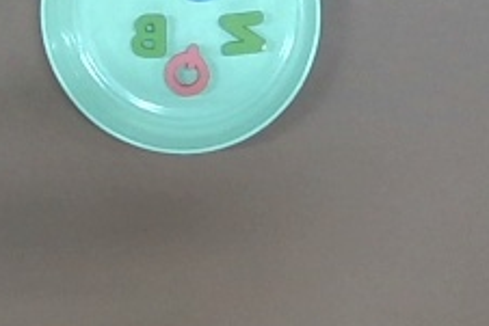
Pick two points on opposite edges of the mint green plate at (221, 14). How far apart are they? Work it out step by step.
True span ≈ 19.7 cm
Edges: (42, 14), (319, 14)
Span in the image = 319 - 42 = 277 px
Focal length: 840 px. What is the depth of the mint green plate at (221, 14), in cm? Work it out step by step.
Distance from the camera = focal length * true span / span in the image = 840 * 19.7 / 277 = 59.7 cm
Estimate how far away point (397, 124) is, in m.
0.63
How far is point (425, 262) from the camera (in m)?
0.65
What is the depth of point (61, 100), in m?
0.63
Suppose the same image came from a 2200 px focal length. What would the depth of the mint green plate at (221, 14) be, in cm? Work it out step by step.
Distance from the camera = focal length * true span / span in the image = 2200 * 19.7 / 277 = 156.5 cm
